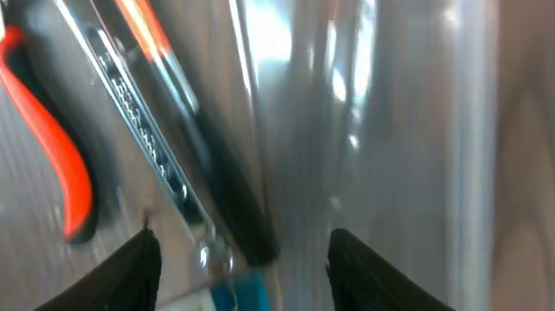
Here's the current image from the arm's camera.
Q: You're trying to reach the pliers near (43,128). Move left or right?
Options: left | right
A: left
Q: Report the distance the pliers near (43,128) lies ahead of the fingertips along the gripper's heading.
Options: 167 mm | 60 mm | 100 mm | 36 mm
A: 36 mm
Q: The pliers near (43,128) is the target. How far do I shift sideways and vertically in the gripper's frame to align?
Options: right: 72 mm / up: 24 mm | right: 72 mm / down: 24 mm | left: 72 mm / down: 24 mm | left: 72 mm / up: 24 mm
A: left: 72 mm / up: 24 mm
